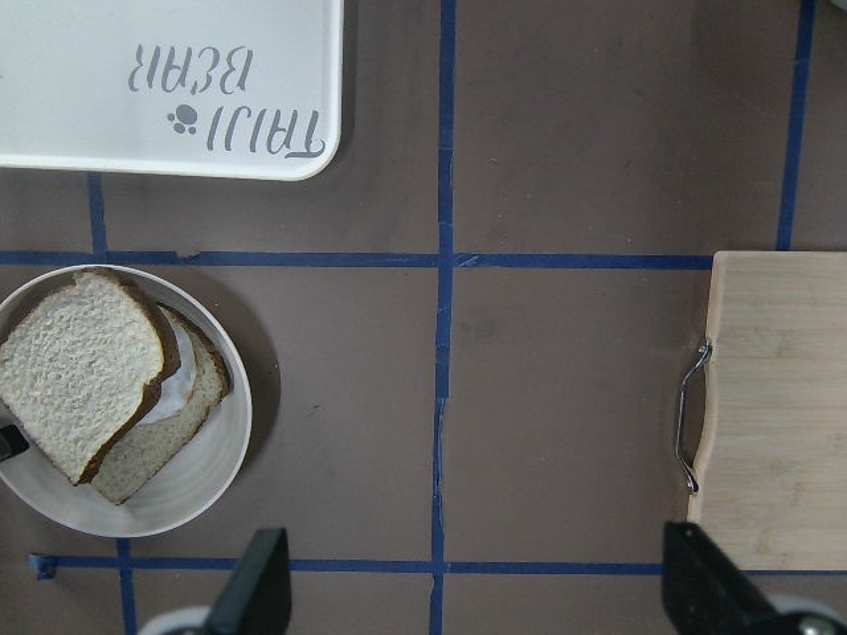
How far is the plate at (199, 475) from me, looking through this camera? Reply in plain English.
About 0.454 m.

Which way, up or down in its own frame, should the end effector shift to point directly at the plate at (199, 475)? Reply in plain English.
The gripper should go down.

